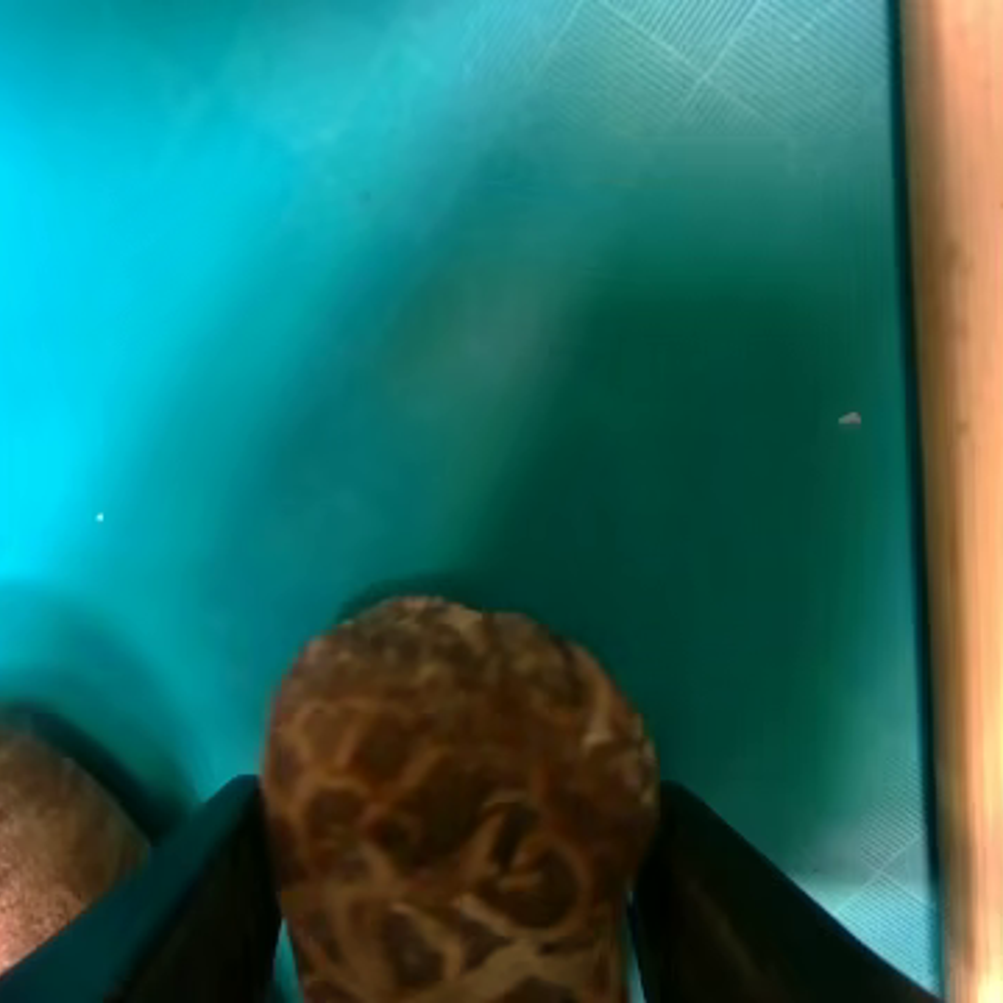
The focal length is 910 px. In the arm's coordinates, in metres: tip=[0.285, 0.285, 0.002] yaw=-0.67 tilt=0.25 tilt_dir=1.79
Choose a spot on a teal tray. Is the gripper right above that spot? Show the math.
Teal tray: at (383, 296)
Going straight down, the gripper lands at: (450, 830)
Gap right in the image ≈ -0.008 m
Gap up in the image ≈ 0.054 m
Image right, in the arm's axes = (cos(yaw), sin(yaw)) = (cos(-0.67), sin(-0.67)) = (0.784, -0.621)
Image up, in the arm's axes = (-sin(yaw), cos(yaw)) = (0.621, 0.784)
Move = gap right × image right + gap up × image up = -0.008 × (0.784, -0.621) + 0.054 × (0.621, 0.784) = (0.027, 0.047) m
New position = tip + move = (0.285, 0.285) + (0.027, 0.047) = (0.312, 0.332) m
Length of the move = √(0.027² + 0.047²) = 0.054 m
Lined up (within 0.02 m)? 0.054 ≥ 0.02, so no
